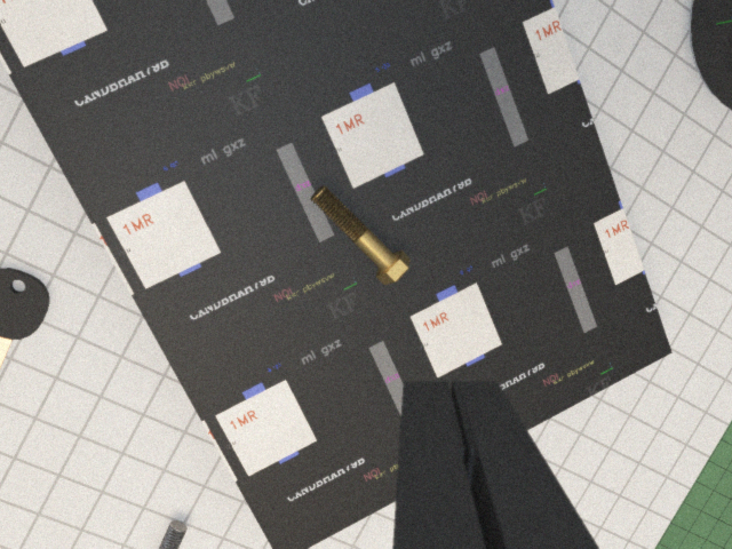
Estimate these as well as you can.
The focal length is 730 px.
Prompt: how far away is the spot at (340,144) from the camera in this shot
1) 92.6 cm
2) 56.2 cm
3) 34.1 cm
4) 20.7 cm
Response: 4) 20.7 cm

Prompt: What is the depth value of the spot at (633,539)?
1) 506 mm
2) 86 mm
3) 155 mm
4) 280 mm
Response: 4) 280 mm

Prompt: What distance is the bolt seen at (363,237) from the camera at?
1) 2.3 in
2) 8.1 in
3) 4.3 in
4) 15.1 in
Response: 2) 8.1 in

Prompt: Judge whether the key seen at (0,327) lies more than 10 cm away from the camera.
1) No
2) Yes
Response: 2) Yes

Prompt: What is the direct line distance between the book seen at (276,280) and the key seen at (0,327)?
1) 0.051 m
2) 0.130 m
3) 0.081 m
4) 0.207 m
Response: 3) 0.081 m

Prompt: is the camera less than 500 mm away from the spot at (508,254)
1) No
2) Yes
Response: 2) Yes

